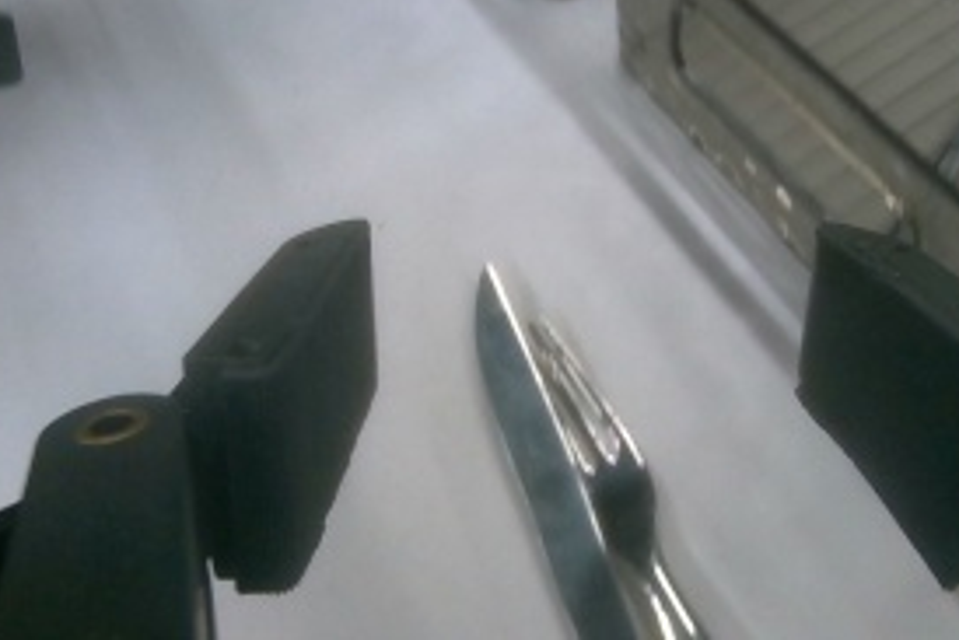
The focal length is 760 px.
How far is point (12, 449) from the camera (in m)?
0.225
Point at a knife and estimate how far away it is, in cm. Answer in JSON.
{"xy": [596, 603], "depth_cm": 17.7}
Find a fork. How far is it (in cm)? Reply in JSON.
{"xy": [607, 456], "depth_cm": 20.3}
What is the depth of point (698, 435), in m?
0.203
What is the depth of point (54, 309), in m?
0.245
